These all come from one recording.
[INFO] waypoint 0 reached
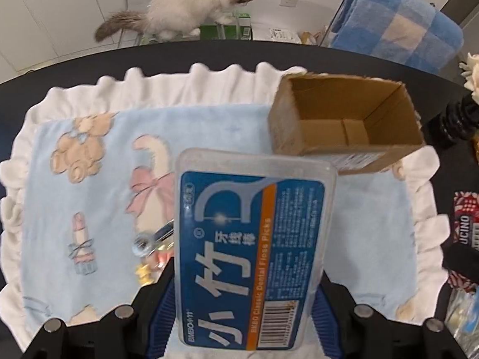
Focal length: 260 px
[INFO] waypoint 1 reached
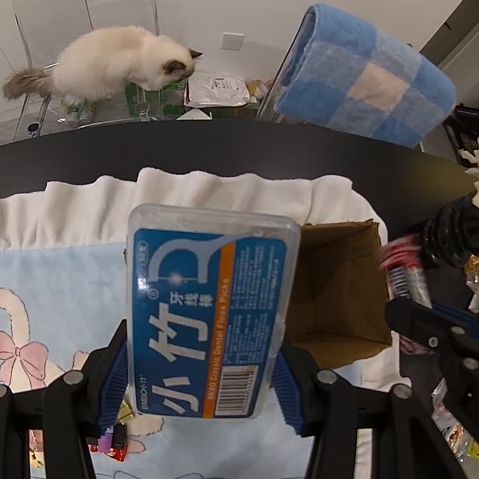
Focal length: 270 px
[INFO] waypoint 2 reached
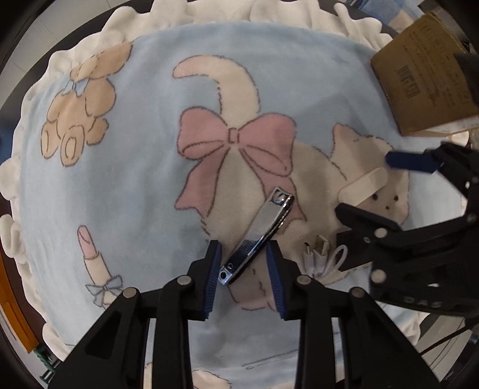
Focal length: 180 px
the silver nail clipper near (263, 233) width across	1.6 cm
